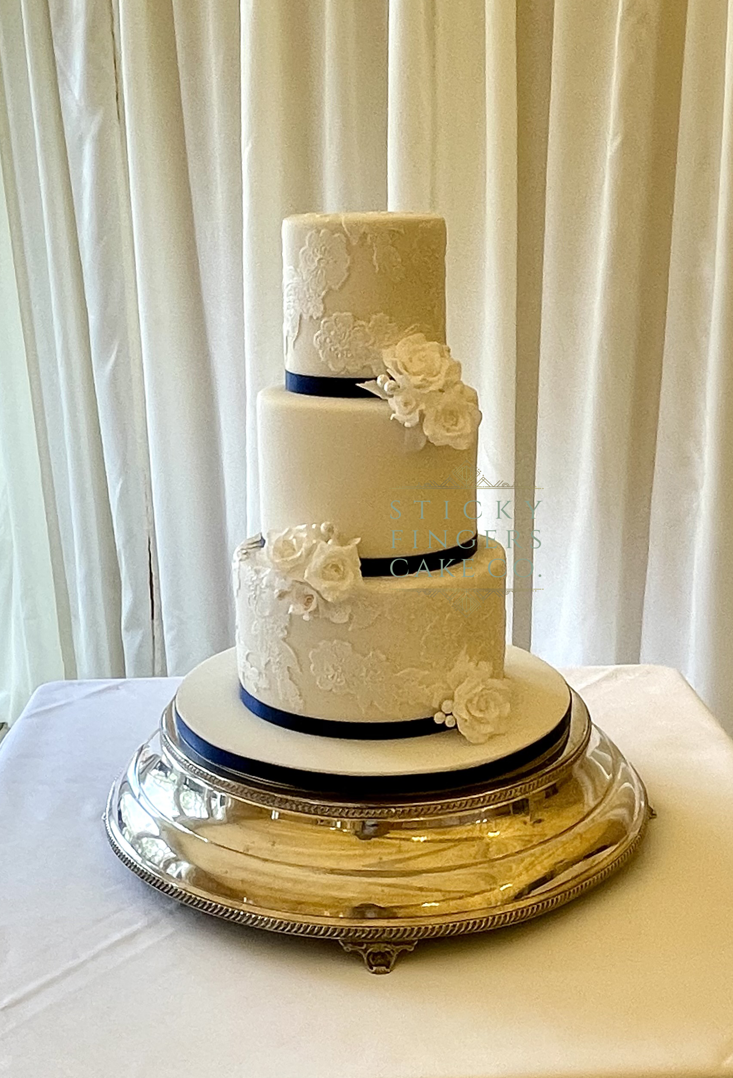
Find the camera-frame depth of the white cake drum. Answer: 138 cm
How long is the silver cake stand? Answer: 45 cm
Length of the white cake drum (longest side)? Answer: 35 cm
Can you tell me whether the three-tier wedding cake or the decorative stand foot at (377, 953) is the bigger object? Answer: the three-tier wedding cake
